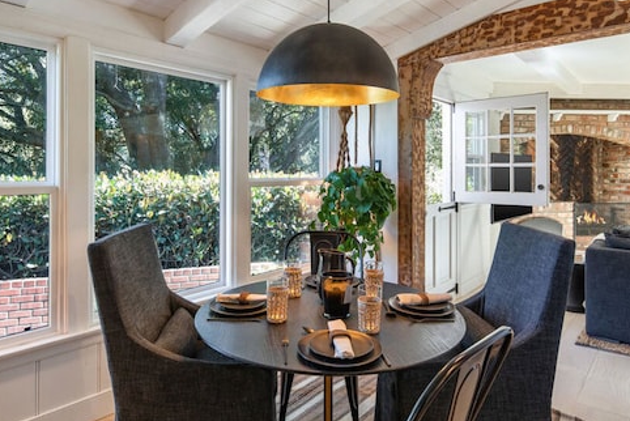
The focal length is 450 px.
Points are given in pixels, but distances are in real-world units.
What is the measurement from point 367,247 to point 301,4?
175cm

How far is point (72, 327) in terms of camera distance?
233cm

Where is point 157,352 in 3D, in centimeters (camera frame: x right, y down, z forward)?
(-54, 49, 157)

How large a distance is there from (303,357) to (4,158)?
177 cm

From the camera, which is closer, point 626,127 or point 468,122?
point 468,122

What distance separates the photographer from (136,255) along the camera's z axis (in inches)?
75.7

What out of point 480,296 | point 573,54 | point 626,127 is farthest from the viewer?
point 626,127

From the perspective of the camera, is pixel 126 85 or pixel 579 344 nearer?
pixel 126 85

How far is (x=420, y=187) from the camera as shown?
358cm

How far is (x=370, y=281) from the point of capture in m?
1.91

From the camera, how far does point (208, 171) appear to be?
2.97 meters

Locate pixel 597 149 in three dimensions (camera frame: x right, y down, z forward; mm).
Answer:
(4106, -882, 6370)

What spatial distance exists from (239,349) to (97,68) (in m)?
1.83

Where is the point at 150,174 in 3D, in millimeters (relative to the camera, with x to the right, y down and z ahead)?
(-976, -215, 2684)

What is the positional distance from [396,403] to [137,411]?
2.93ft

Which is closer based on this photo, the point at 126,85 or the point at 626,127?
the point at 126,85

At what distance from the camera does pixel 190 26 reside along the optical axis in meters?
2.48

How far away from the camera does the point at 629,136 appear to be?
240 inches

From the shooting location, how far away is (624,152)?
246 inches

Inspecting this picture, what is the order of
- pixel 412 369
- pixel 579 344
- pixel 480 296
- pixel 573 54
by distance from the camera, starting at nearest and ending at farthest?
pixel 412 369
pixel 480 296
pixel 579 344
pixel 573 54

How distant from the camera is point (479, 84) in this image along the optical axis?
517cm

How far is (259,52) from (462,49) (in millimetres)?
1481

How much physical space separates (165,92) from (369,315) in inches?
77.0
